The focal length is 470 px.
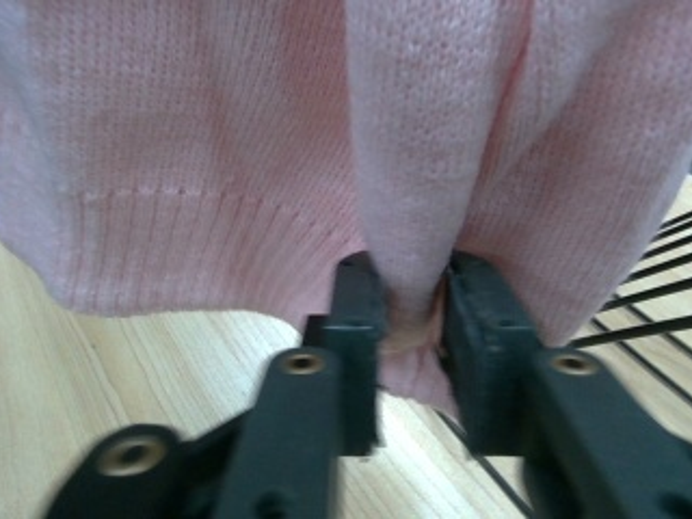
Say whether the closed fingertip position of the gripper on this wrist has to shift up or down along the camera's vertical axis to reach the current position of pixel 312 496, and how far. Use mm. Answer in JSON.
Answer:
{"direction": "down", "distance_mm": 17}

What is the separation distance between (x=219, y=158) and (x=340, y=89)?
3.4 cm

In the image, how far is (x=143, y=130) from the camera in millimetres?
97

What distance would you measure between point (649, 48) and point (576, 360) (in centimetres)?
5.3

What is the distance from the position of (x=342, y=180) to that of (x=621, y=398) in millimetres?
82

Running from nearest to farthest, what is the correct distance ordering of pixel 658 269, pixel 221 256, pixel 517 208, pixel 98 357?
pixel 517 208 < pixel 221 256 < pixel 98 357 < pixel 658 269

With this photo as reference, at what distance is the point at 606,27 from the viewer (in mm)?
75

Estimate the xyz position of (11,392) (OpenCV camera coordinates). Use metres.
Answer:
(-0.194, 0.078, 0.283)

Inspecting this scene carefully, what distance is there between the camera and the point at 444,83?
0.074 metres

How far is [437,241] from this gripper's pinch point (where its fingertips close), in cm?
2.1

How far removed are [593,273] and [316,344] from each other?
0.061 metres

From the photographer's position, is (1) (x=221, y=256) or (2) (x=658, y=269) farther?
(2) (x=658, y=269)

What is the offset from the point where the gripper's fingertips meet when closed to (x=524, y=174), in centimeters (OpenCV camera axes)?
(2.2, -2.4, -1.7)

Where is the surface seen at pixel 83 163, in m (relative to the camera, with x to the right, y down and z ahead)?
(-0.055, -0.020, 0.101)

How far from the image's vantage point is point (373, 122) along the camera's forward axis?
0.267 feet

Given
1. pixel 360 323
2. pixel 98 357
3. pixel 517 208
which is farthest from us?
pixel 98 357

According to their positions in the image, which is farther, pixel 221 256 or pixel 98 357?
pixel 98 357

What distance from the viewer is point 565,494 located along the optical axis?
6.1 centimetres

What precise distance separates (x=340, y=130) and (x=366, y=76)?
35 millimetres

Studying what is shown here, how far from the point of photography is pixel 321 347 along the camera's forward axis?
0.081 meters

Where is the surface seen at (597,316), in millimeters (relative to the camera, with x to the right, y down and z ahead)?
(171, 39, 308)

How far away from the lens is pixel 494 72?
76 millimetres

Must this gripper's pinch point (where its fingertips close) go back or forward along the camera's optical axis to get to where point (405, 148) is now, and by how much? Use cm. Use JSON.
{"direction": "back", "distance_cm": 3.0}

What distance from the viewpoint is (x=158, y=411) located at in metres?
0.272

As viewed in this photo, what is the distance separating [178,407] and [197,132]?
21.3cm

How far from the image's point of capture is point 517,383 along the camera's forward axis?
2.90 inches

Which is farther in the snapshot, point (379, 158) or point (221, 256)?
point (221, 256)
